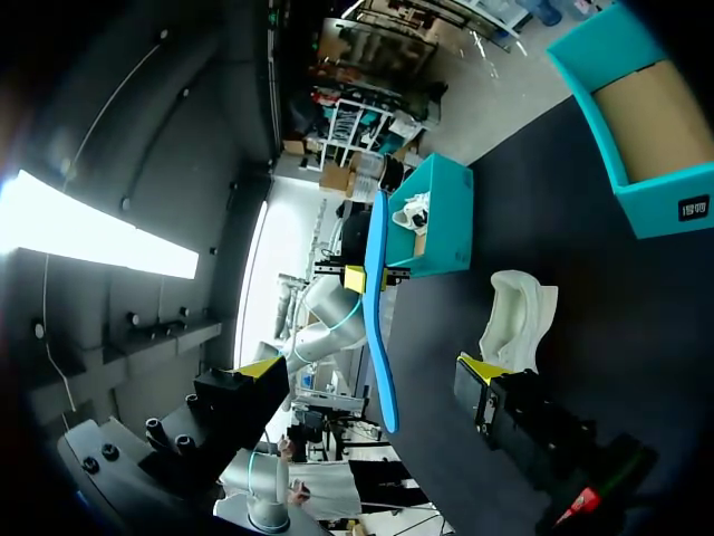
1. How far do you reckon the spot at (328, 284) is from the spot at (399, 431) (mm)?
611 mm
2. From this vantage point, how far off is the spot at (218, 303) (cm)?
420.4 cm
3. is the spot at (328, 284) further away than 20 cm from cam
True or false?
true
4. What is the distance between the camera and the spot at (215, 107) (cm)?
232.4 cm
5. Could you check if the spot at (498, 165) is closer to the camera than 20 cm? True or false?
false
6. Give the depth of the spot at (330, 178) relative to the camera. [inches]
106.3 in
